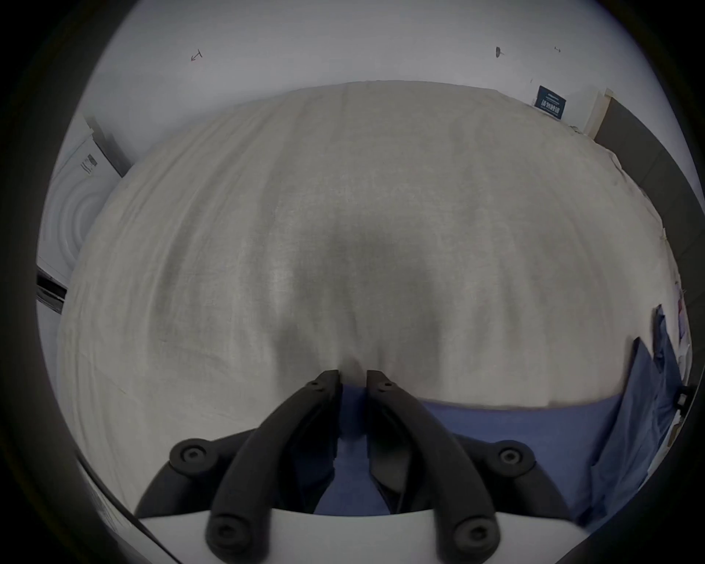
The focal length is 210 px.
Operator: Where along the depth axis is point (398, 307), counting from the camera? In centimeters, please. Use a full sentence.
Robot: From the viewpoint of this photo, point (398, 307) is 11.8cm away.
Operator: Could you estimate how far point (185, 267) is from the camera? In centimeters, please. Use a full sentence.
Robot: The camera is separated from point (185, 267) by 14.5cm.
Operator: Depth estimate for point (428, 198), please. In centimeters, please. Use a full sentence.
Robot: In this image, the depth of point (428, 198) is roughly 15.2cm.
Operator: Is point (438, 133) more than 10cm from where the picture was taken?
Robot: yes
